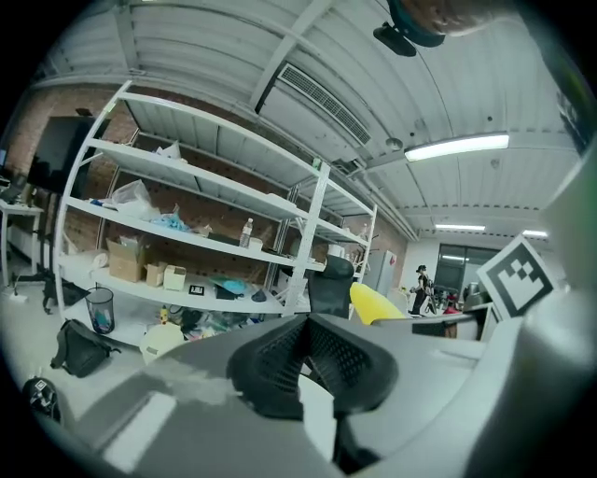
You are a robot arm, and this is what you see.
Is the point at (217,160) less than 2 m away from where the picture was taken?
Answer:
Yes.
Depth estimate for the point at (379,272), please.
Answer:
2.08 m.
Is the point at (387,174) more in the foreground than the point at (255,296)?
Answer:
No.
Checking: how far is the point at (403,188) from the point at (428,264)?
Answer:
2.80 m.
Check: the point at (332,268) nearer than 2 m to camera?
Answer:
Yes.
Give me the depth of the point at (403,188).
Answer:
2.25 m.
